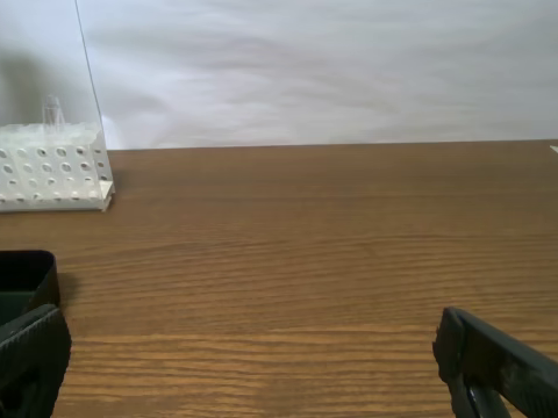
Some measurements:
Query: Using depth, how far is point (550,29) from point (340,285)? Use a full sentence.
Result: The distance of point (550,29) from point (340,285) is about 52.1 cm.
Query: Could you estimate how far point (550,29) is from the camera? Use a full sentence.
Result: Relative to the camera, point (550,29) sits at a depth of 58.2 cm.
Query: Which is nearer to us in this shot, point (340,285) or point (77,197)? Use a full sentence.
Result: For point (340,285) versus point (77,197), closer to the camera is point (340,285).
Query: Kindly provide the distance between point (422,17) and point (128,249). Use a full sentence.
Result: The direct distance between point (422,17) and point (128,249) works out to 50.4 cm.
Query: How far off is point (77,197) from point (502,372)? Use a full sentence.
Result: A straight line from point (502,372) to point (77,197) would be 47.1 cm long.
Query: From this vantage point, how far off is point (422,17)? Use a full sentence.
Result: Point (422,17) lies at roughly 55.3 cm from the camera.
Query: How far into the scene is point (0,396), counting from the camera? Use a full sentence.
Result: Point (0,396) appears at a camera distance of 7.0 cm.
